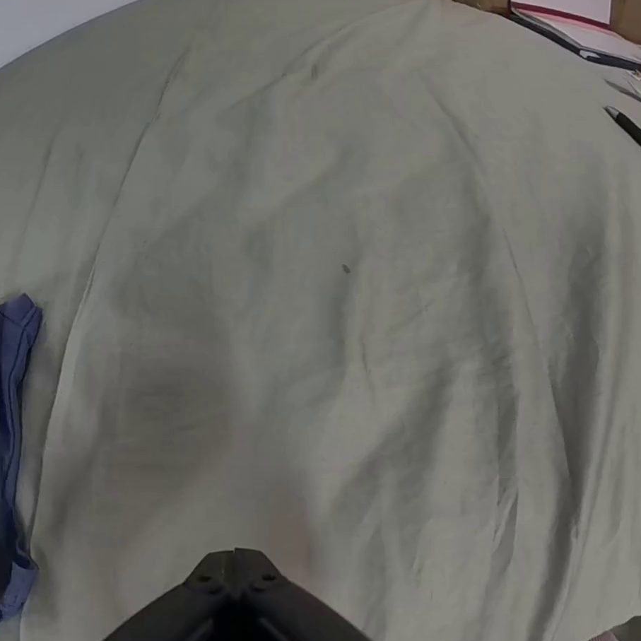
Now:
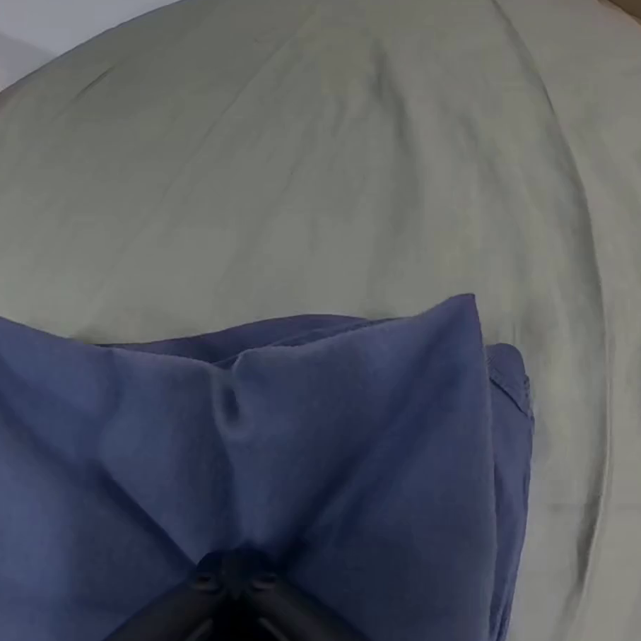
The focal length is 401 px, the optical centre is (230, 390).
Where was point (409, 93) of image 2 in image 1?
[64, 144]
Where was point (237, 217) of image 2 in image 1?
out of view
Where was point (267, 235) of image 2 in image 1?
out of view
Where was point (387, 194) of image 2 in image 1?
[17, 229]
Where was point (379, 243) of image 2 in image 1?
[3, 262]
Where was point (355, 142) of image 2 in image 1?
[17, 198]
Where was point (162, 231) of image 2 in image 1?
out of view
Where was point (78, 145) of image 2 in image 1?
out of view
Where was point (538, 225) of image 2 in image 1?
[90, 211]
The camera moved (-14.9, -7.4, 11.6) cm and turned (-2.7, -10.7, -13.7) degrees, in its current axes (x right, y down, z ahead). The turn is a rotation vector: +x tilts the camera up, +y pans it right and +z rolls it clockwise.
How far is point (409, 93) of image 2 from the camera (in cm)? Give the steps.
In image 1: (64, 144)
Lens distortion: too large to triangulate
Depth: about 19.3 cm
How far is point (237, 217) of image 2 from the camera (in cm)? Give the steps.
In image 1: out of view, so can't triangulate
Depth: about 18.6 cm
